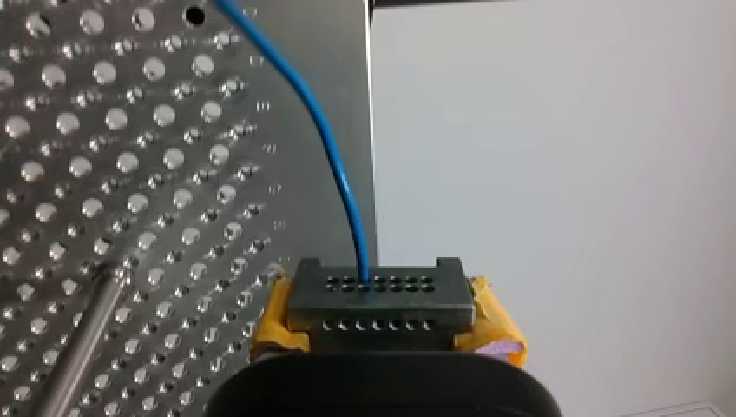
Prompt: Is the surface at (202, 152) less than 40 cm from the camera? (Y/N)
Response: Y

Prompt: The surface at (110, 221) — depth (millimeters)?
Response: 245 mm

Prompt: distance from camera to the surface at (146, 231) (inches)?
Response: 9.9 in

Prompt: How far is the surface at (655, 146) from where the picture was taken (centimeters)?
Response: 94.2 cm

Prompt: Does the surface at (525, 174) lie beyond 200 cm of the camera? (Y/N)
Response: N

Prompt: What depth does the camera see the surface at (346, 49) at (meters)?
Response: 0.233 m

